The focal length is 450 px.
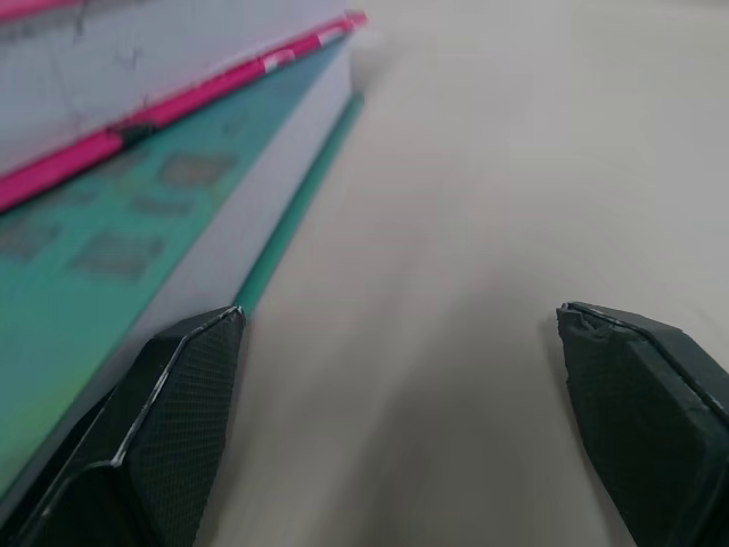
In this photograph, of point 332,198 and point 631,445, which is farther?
point 332,198

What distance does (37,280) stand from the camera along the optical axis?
0.239ft

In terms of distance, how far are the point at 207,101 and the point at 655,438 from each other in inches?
4.80

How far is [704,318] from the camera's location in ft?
0.36

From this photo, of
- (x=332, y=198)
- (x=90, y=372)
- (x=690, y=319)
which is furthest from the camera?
(x=332, y=198)

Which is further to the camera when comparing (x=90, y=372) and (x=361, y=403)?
(x=361, y=403)

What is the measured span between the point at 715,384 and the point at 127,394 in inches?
3.23

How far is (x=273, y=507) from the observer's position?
8.1cm

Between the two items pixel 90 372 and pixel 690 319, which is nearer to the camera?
pixel 90 372

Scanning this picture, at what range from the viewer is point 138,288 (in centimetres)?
6.8

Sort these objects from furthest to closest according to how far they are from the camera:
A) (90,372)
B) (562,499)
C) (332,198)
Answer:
(332,198) > (562,499) > (90,372)

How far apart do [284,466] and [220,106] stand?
0.09m

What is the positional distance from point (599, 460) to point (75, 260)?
99mm

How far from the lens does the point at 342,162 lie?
155 millimetres

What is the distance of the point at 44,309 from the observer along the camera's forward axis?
0.220 ft

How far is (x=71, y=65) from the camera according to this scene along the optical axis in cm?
8.3

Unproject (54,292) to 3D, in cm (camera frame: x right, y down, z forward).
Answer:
(-4.8, 0.3, 6.9)

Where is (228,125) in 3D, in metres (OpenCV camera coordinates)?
(-0.033, -0.037, 0.112)

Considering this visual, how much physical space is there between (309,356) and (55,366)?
51mm

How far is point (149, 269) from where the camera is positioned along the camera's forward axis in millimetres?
78

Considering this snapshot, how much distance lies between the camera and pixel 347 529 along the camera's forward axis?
78 millimetres

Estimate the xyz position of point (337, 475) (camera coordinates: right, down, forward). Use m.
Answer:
(-0.004, 0.038, 0.084)
